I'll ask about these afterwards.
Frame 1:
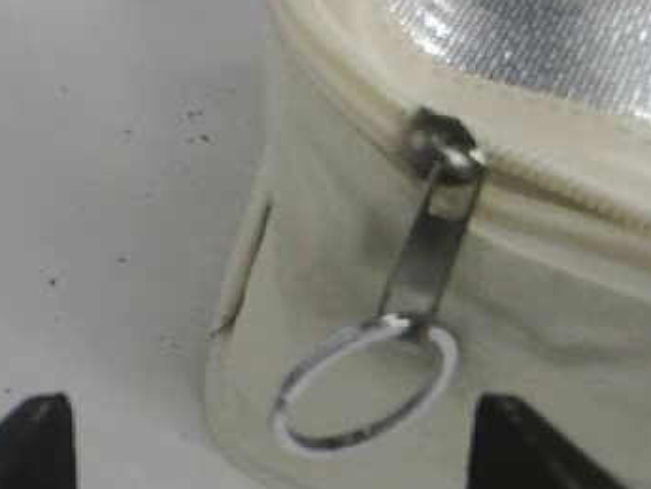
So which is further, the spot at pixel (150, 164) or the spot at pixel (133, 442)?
the spot at pixel (150, 164)
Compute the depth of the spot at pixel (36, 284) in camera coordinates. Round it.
29 centimetres
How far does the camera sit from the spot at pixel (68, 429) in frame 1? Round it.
11 centimetres
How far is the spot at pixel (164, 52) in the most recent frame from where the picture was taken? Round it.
33 centimetres
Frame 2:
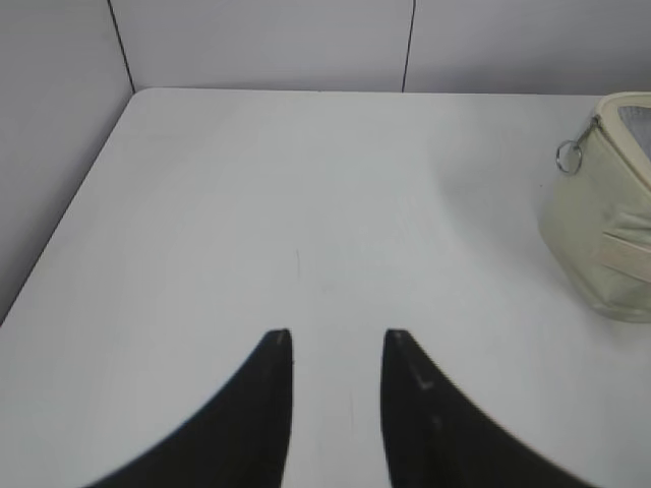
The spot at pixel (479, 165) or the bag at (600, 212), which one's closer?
the bag at (600, 212)
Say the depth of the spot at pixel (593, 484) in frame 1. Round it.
10 centimetres
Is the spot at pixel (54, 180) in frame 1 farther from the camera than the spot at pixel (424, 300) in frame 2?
nope
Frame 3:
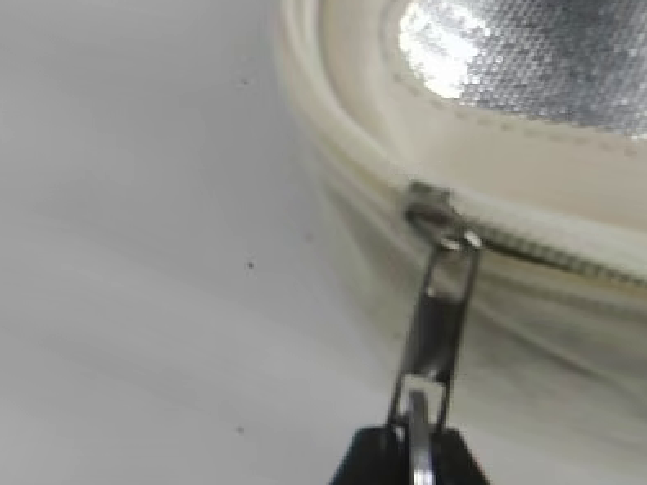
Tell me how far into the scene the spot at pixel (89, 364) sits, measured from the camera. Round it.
29 centimetres
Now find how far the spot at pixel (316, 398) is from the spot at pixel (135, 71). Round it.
15 centimetres
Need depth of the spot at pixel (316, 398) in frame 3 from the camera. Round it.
27 centimetres
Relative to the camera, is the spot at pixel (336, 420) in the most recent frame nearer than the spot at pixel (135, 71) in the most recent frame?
yep
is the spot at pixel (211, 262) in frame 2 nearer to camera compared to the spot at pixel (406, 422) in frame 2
nope
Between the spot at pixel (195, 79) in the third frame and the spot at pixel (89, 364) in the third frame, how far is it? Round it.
11 centimetres
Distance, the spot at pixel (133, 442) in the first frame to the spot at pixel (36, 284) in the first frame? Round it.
6 centimetres
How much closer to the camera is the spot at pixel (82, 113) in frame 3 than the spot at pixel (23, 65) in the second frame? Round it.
12 centimetres
